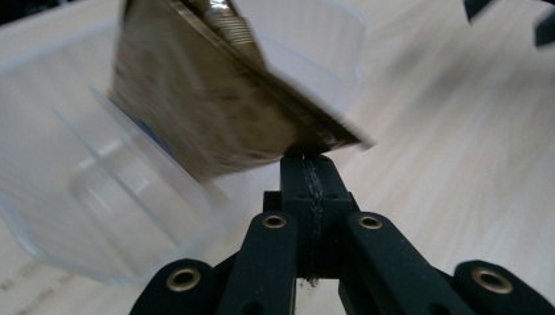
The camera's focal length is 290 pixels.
Question: I want to know how far the container at (98, 212) is from the camera.
a. 138 mm
b. 517 mm
c. 214 mm
d. 333 mm
Answer: c.

Question: Need depth of the spot at pixel (143, 302) from the camera.
a. 52 mm
b. 107 mm
Answer: a.

Question: Along the viewing direction, how far away is the spot at pixel (533, 184)?
a. 85 mm
b. 143 mm
c. 241 mm
d. 407 mm
Answer: c.

Question: How far back from the lens is the spot at pixel (107, 240)?
a. 202 mm
b. 119 mm
Answer: a.

Question: Is the spot at pixel (331, 201) nearer to the camera than the spot at pixel (205, 82), or the other way round?
a. the spot at pixel (205, 82)
b. the spot at pixel (331, 201)
Answer: b.

